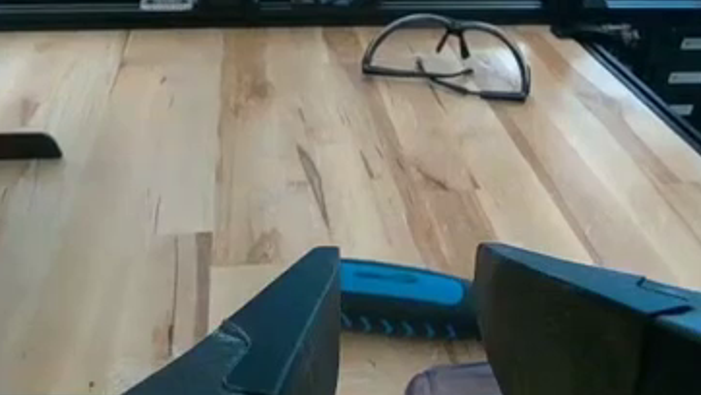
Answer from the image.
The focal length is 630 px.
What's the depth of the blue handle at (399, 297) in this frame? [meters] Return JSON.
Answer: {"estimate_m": 0.303}
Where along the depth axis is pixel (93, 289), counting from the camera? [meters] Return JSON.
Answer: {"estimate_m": 0.340}
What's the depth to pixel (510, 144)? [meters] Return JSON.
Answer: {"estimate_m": 0.477}
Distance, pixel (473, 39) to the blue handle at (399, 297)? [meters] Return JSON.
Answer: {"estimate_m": 0.404}
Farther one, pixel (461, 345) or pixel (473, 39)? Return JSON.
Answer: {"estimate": "pixel (473, 39)"}
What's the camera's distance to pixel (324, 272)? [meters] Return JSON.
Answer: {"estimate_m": 0.093}
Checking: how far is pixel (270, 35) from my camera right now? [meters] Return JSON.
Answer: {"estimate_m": 0.628}
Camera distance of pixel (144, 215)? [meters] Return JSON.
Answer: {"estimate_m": 0.392}
